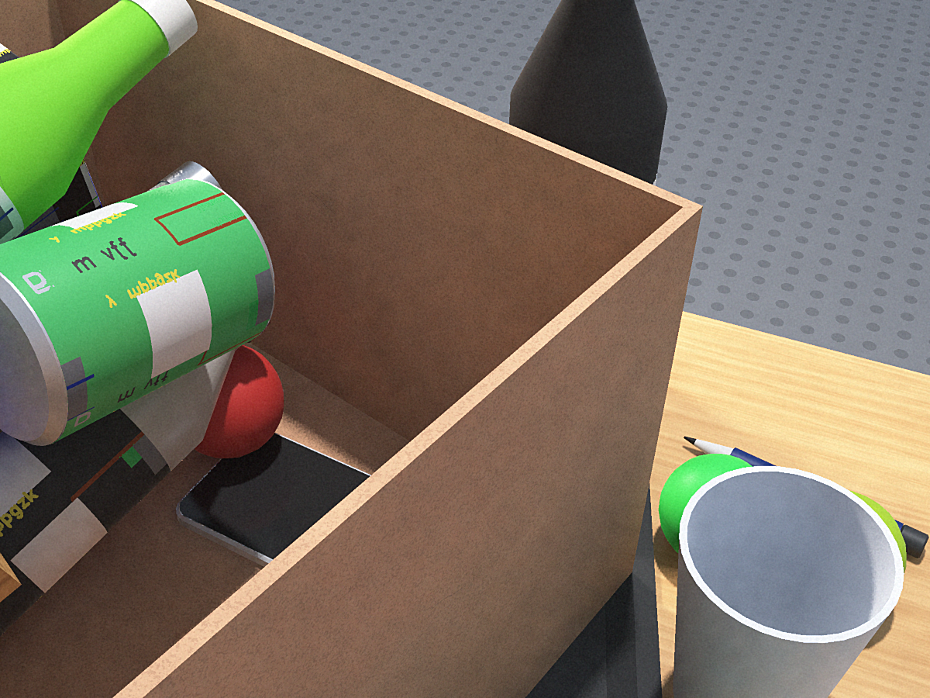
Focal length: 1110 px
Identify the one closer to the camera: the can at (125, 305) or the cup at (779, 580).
the can
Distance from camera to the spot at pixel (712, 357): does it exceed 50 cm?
yes
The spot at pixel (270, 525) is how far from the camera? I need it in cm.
~55.7 cm
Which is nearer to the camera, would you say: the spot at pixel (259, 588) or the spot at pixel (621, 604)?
the spot at pixel (259, 588)
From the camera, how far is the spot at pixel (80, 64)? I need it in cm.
~44.8 cm
